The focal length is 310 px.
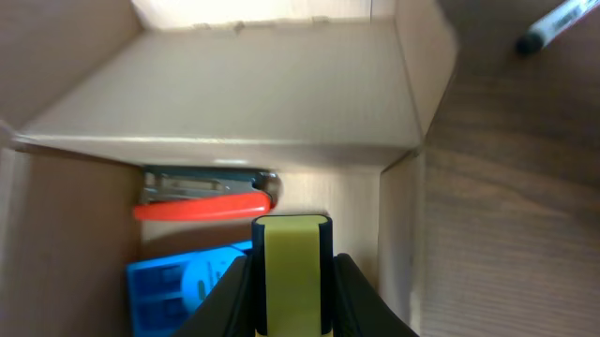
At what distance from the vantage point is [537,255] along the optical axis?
19.8cm

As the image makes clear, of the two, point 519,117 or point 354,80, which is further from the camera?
point 519,117

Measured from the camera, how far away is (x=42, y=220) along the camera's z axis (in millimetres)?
157

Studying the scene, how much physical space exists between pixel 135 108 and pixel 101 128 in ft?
0.06

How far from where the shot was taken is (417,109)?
0.430 feet

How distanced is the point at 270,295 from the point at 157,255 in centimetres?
18.7

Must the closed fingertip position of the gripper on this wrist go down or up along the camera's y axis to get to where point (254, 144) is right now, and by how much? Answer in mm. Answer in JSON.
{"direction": "up", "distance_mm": 45}

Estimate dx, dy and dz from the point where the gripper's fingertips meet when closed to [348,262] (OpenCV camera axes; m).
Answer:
(0.015, -0.007, -0.008)

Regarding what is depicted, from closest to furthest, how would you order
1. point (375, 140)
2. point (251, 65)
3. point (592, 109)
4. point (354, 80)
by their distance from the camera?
point (375, 140)
point (354, 80)
point (251, 65)
point (592, 109)

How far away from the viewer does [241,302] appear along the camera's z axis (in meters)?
0.07

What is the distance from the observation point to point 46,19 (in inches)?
6.72

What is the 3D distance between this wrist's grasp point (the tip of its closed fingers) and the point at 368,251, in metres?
0.13

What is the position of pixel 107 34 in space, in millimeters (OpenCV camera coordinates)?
(-130, -91, 206)

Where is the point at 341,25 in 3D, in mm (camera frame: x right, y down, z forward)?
(31, -98, 209)

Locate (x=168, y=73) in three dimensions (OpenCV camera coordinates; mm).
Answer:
(-77, -56, 182)

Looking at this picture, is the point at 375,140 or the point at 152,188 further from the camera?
the point at 152,188

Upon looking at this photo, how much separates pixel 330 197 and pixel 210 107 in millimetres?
110

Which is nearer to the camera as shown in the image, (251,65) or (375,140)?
(375,140)

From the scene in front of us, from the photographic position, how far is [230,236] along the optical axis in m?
0.23

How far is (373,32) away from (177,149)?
5.51 inches

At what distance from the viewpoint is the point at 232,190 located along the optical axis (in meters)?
0.22

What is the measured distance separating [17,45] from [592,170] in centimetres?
34.7

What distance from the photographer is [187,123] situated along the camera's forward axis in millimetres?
144

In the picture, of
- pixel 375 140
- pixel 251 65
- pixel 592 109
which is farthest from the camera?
pixel 592 109

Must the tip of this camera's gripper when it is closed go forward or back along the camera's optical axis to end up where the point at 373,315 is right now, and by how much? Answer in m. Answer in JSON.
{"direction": "back", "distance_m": 0.033}

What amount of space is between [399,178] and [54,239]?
0.18 m

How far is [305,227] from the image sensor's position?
0.08 meters
